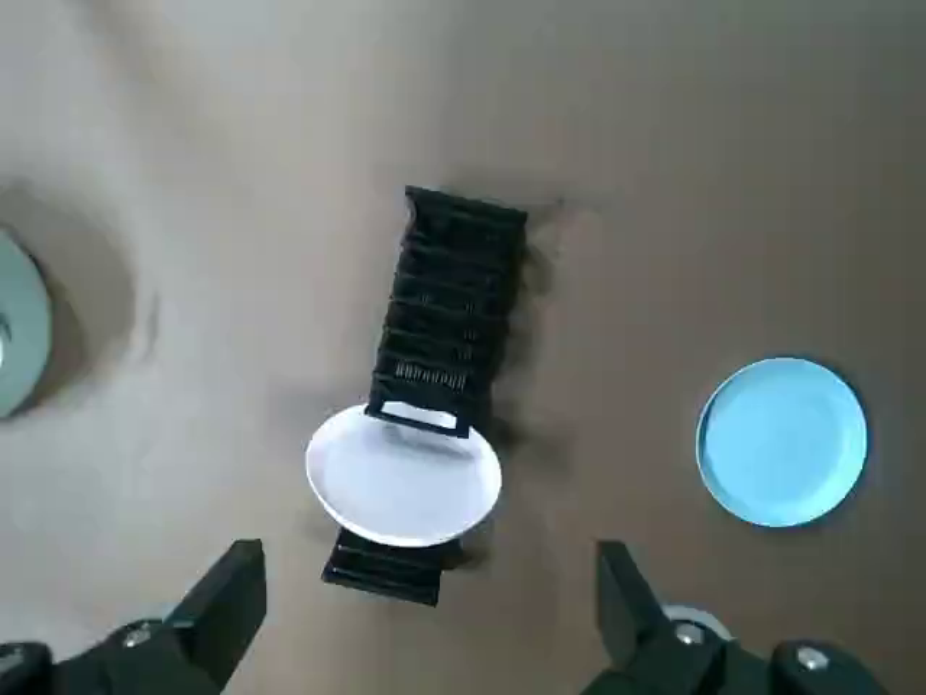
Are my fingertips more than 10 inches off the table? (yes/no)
Yes.

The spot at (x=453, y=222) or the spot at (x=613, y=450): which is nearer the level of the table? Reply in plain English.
It's the spot at (x=613, y=450).

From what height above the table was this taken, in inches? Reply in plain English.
It's 24.1 inches up.

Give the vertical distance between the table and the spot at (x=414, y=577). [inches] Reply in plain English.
It's 2.6 inches up.

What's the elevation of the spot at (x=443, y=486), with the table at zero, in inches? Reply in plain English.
Its height is 3.2 inches.

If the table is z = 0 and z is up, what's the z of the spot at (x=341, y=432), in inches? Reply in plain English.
Its height is 2.4 inches.

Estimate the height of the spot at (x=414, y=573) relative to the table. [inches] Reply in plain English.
Its height is 2.5 inches.

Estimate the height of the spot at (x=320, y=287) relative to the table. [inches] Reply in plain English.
Its height is 0.0 inches.

